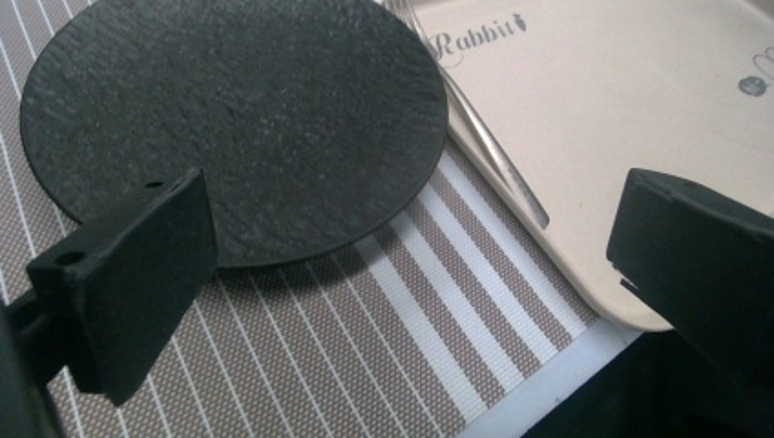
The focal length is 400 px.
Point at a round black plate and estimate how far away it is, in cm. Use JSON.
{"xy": [278, 93], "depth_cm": 22.3}
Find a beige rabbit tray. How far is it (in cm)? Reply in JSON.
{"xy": [610, 86], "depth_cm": 28.3}
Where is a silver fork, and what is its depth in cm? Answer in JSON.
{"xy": [519, 192], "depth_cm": 22.2}
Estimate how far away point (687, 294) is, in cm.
7.2
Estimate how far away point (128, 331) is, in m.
0.063
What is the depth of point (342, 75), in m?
0.233
